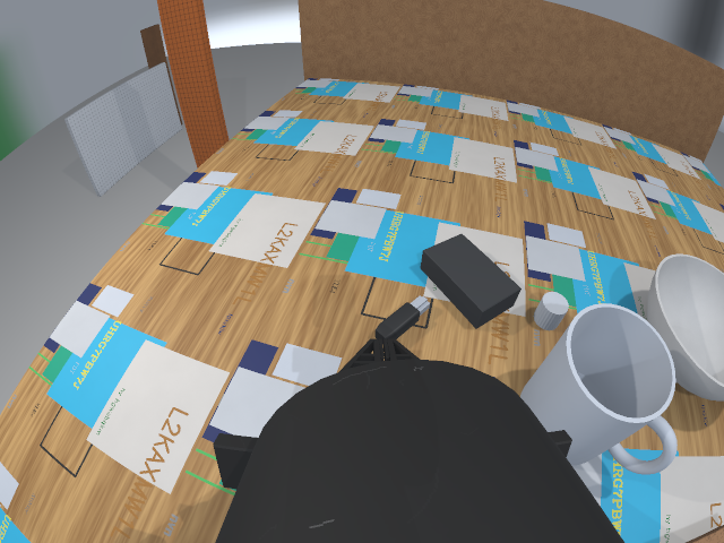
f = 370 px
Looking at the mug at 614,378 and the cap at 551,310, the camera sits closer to the mug.
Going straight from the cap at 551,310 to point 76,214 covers 84.7 in.
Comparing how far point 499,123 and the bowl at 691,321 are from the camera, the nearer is the bowl at 691,321.
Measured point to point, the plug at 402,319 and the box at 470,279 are 2.7 in apart.
